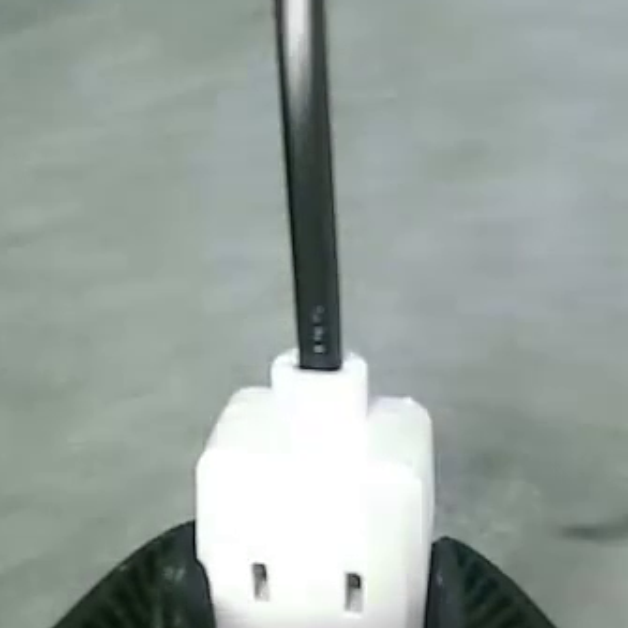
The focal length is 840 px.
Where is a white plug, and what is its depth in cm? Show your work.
Location: (314, 471)
Edge pixels: (216, 613), (422, 613)
Size in pixels = 422 − 216 = 206 px
Physical size ≈ 3.0 cm
Distance = focal length × physical size ÷ size in pixels = 840 × 3.0 ÷ 206 = 12.2 cm
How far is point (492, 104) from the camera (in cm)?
22.7
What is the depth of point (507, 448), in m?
0.270
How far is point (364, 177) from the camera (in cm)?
22.8
